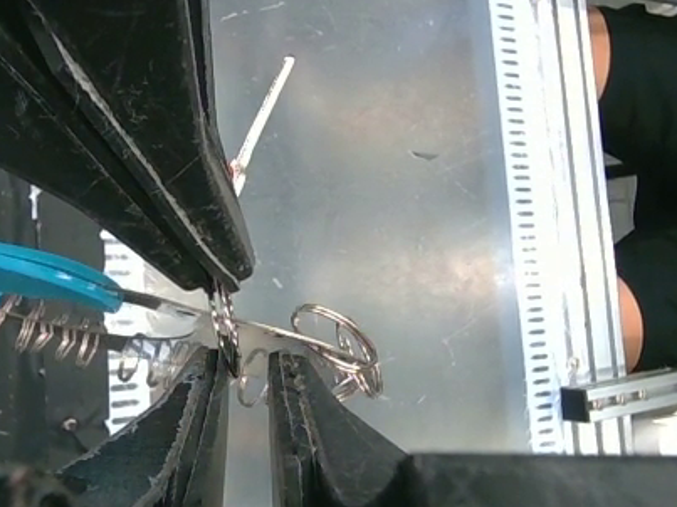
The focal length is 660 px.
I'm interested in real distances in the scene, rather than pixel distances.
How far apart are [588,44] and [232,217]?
0.676 meters

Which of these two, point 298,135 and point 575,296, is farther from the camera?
point 575,296

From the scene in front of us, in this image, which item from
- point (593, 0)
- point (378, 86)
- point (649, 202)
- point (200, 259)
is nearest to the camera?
point (200, 259)

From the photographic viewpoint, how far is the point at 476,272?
587mm

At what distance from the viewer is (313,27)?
53.6cm

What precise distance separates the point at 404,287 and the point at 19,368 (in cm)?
30.0

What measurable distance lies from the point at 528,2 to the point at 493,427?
0.400 meters

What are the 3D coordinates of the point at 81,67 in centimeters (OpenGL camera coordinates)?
(-2.8, 2.1, -7.1)

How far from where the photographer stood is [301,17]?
1.746ft

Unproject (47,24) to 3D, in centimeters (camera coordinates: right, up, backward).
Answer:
(-3.0, 2.4, -6.5)

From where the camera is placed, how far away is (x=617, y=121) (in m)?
0.824

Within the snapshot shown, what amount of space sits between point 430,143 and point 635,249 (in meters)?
0.377

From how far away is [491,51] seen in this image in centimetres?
62.7

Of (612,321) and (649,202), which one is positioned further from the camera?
(649,202)

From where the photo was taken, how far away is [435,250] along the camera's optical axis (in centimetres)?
56.9

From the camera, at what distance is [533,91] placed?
0.648 meters

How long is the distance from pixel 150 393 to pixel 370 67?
31.9 cm

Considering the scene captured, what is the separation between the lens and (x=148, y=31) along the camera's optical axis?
70 millimetres

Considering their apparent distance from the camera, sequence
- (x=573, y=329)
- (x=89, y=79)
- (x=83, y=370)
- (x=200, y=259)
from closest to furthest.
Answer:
(x=89, y=79) → (x=200, y=259) → (x=83, y=370) → (x=573, y=329)

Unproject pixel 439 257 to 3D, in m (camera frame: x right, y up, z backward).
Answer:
(0.083, -0.004, -0.570)

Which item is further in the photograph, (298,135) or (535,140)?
(535,140)

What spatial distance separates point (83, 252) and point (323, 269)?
0.181 metres

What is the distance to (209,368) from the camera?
0.118 meters
